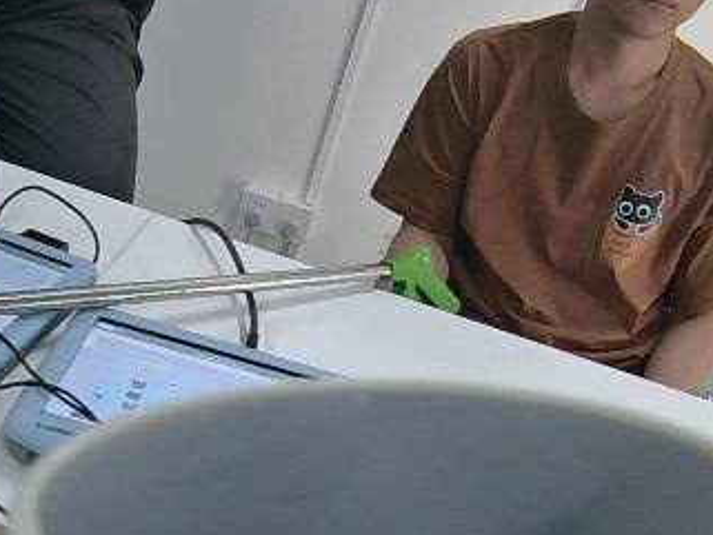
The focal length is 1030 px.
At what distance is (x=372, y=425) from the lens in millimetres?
142

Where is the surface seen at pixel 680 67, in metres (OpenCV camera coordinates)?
(0.429, -0.263, 1.425)

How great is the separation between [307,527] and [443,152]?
134.3 centimetres

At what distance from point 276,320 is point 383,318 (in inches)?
5.40

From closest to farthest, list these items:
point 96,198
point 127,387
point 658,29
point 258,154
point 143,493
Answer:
point 143,493 < point 127,387 < point 96,198 < point 658,29 < point 258,154

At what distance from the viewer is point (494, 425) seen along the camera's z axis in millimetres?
142

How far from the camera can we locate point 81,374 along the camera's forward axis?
760mm

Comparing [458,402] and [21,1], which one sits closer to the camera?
[458,402]

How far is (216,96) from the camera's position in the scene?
2381 mm

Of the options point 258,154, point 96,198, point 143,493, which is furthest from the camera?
point 258,154

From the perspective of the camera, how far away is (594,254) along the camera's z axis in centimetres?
144.1

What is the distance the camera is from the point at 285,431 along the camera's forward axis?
14.0cm

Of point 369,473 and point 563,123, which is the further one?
point 563,123

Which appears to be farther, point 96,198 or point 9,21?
point 9,21

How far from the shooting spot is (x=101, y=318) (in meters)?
0.840

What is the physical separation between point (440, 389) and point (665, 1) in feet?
4.092

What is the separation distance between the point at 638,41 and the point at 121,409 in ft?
2.964

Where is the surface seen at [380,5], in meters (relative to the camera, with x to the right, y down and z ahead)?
(0.050, -0.557, 2.267)

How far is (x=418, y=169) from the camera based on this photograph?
148.7cm

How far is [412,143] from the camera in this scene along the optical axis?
4.905 ft

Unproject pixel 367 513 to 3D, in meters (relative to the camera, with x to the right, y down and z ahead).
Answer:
(0.002, 0.035, 0.142)

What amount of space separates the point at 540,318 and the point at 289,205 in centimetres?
106.6

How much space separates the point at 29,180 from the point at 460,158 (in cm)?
60.5
